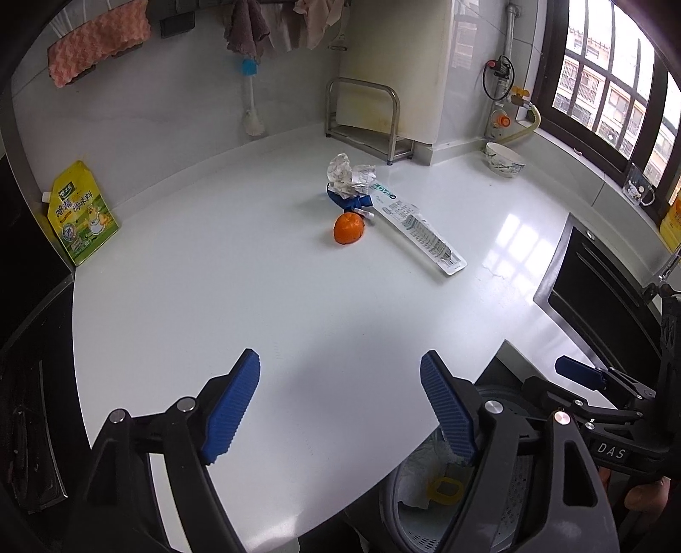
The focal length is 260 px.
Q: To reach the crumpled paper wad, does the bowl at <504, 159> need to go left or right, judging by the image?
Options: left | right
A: left
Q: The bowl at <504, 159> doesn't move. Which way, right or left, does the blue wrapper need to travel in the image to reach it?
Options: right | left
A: right
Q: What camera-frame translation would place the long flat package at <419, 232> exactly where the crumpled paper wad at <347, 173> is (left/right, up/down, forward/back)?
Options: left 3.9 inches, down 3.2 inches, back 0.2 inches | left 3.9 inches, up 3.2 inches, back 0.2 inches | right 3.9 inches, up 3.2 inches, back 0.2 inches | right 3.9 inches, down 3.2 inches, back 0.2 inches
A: left 3.9 inches, up 3.2 inches, back 0.2 inches
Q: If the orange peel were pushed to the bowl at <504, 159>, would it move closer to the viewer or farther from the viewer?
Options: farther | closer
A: farther
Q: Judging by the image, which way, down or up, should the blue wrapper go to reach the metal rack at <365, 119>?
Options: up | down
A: up
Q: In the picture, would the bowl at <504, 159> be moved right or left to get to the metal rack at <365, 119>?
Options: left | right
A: left
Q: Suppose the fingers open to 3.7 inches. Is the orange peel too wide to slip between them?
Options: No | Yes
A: No
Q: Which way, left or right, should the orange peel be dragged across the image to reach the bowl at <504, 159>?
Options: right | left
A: right
